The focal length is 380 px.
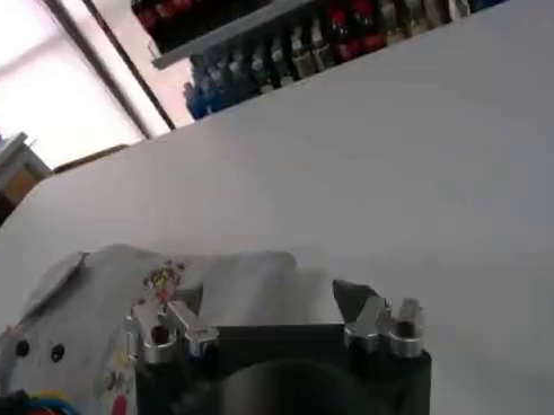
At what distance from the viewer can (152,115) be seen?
221.2 cm

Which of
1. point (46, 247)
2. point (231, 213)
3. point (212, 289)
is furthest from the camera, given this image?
point (46, 247)

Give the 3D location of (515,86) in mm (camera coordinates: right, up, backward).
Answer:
(204, 104, -328)

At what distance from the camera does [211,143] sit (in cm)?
49.3

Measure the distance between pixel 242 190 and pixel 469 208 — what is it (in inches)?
8.38

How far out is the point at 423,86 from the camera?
1.257 ft

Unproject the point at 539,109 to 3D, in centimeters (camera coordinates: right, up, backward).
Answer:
(20.3, 7.5, -29.7)

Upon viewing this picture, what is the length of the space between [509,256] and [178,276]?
234 millimetres

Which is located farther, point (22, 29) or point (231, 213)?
point (22, 29)

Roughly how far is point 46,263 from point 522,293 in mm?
493

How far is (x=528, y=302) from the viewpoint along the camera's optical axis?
20.3cm

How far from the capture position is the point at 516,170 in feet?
0.874

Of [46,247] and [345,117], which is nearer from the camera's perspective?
[345,117]

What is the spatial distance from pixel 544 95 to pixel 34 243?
2.017 ft

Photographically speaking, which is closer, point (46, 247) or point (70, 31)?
point (46, 247)

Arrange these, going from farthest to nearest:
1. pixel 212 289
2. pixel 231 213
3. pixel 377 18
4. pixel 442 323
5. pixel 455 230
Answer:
1. pixel 377 18
2. pixel 231 213
3. pixel 212 289
4. pixel 455 230
5. pixel 442 323

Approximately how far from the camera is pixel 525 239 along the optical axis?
0.749 feet

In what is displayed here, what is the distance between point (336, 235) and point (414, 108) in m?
0.161

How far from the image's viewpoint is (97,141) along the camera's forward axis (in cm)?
242.0

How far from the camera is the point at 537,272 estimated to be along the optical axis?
8.34 inches

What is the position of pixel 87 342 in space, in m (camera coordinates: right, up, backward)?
(-0.150, -0.106, -0.285)

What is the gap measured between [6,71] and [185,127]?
2.242 m

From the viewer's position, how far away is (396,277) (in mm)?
246
